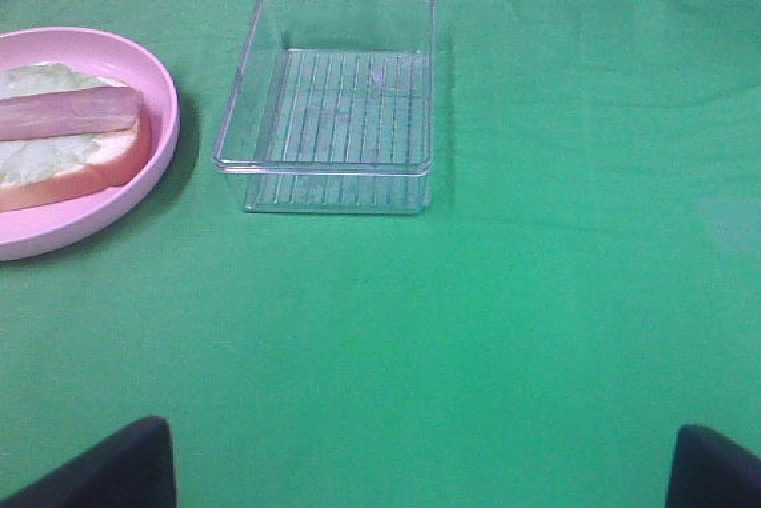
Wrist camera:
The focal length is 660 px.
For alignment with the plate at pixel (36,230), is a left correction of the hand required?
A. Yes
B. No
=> A
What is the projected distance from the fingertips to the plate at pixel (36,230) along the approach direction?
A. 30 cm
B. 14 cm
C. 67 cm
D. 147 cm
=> A
